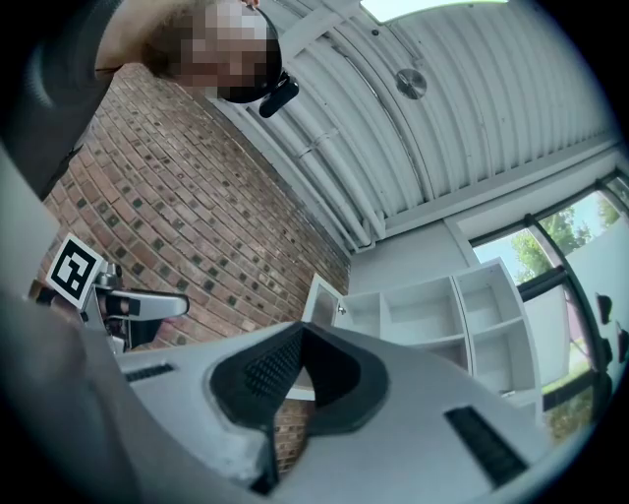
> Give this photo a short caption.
A gripper camera looks up at a brick wall, white shelves and a ribbed white ceiling.
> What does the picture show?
A tilted fisheye view from a gripper shows a room with a brick wall, empty white shelving, windows with greenery outside, and a person with a blurred face at the top.
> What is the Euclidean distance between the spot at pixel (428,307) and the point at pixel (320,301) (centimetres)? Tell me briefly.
It comes to 69.6 cm.
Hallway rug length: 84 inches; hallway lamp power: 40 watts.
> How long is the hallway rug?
The hallway rug is 84 inches long.
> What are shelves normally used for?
Shelves are normally used for storing or displaying things.
